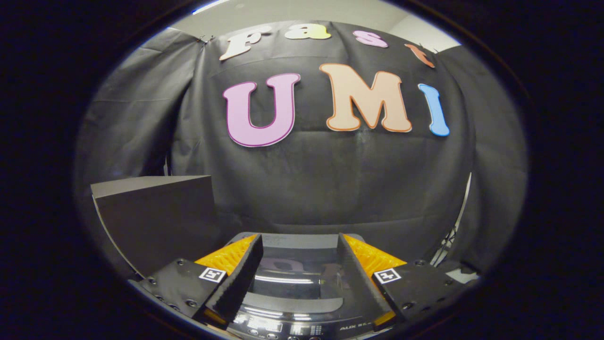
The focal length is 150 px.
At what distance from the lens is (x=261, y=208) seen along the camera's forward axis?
536mm

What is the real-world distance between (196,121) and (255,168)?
0.384 metres

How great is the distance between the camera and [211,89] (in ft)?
1.544

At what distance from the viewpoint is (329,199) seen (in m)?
0.499

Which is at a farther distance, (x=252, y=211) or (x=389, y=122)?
(x=252, y=211)

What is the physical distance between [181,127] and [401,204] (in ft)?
3.218

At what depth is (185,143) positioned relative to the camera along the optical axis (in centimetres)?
50.7

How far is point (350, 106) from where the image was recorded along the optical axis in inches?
16.60

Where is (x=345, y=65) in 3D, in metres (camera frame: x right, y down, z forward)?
(0.142, -0.451, 0.398)

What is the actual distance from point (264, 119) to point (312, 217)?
413 mm

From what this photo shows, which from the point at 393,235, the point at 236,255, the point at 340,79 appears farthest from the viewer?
the point at 393,235

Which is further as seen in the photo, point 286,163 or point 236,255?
point 286,163

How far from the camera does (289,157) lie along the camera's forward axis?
1.587 feet

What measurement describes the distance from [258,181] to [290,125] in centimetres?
23.8

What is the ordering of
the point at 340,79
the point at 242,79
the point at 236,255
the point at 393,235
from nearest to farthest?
the point at 236,255 → the point at 340,79 → the point at 242,79 → the point at 393,235

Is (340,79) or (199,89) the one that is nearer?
(340,79)

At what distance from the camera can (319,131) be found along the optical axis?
45.5 centimetres

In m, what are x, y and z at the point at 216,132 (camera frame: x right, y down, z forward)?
(-0.349, -0.196, 0.512)

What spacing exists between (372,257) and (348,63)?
2.090 feet

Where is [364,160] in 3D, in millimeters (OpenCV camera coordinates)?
(187, -56, 465)

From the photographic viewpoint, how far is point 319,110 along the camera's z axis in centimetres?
43.9

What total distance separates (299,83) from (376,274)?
0.556 meters

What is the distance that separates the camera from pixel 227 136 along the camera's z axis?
50.8cm
